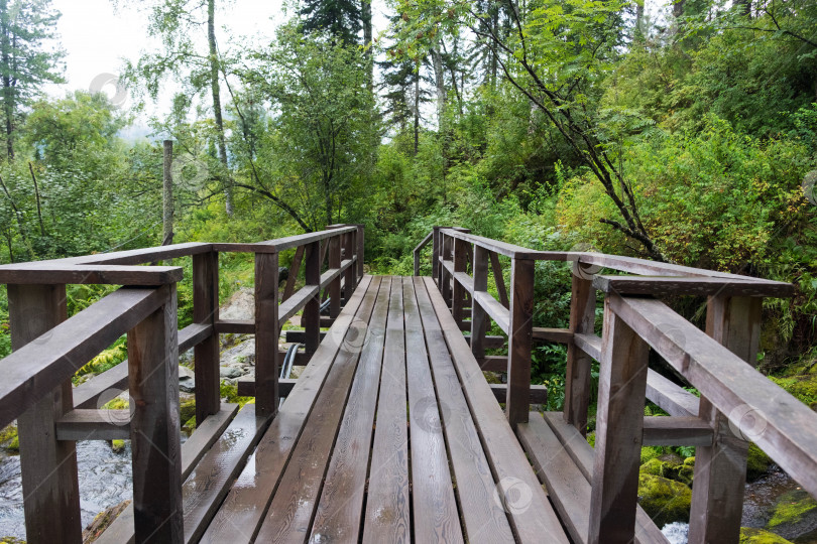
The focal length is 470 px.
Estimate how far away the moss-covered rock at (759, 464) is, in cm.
404.3
